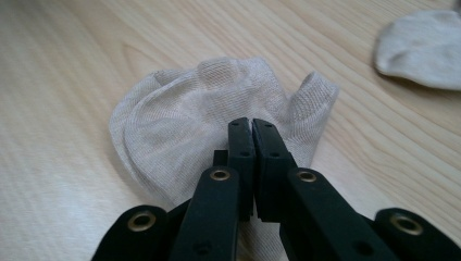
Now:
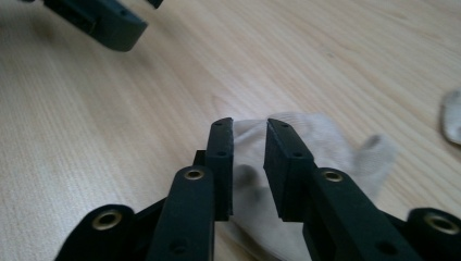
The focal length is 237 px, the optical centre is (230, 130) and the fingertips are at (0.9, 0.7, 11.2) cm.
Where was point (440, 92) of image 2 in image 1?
[377, 27]
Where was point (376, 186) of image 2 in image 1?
[310, 132]
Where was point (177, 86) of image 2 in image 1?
[83, 37]
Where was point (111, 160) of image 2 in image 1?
out of view
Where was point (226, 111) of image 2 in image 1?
[139, 60]
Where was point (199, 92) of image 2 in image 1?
[108, 42]
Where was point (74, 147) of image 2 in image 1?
out of view
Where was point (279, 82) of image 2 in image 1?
[202, 26]
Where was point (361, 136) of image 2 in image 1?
[288, 75]
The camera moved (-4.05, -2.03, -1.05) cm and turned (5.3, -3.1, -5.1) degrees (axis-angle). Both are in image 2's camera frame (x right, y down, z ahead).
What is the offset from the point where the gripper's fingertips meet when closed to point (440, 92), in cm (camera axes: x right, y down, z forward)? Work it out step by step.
In image 1: (377, 27)
Lens distortion: small
Corrected for the turn = (377, 27) rotated by (-5.3, 3.1, 5.1) degrees = (398, 63)
Shift in x = 398 − 440 = -42 px
Pixels from centre = 398 − 230 = 168 px
Depth = (focal length × move right − pixels from centre × move ahead) / shift = (237 × (-4.05) − 168 × (-1.05)) / (-42) = (-959.85 − (-176.4)) / (-42) = -783.45 / (-42) = 18.7 cm
Right of the camera ≈ 16.8 cm
Down from the camera ≈ -3.0 cm
From the fingertips = (right, down, depth) − fingertips = (16.8, -3.0, 18.7) − (0.9, 0.7, 11.2) = (15.9, -3.7, 7.5) cm
Is that point where the fingertips would close? no
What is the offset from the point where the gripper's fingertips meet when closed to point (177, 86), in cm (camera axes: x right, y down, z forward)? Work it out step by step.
In image 1: (83, 37)
Lens distortion: small
Corrected for the turn = (83, 37) rotated by (-5.3, 3.1, 5.1) degrees = (112, 53)
Shift in x = 112 − 177 = -65 px
Pixels from centre = 112 − 230 = -118 px
Depth = (focal length × move right − pixels from centre × move ahead) / shift = (237 × (-4.05) − (-118) × (-1.05)) / (-65) = (-959.85 − 123.9) / (-65) = -1083.75 / (-65) = 16.7 cm
Right of the camera = (x − centre x) × depth / focal length = (177 − 230) × 16.7 / 237 = -3.7 cm
Down from the camera = (y − centre y) × depth / focal length = (86 − 130) × 16.7 / 237 = -3.1 cm
From the fingertips = (right, down, depth) − fingertips = (-3.7, -3.1, 16.7) − (0.9, 0.7, 11.2) = (-4.6, -3.8, 5.5) cm
Is that point where the fingertips would close? no
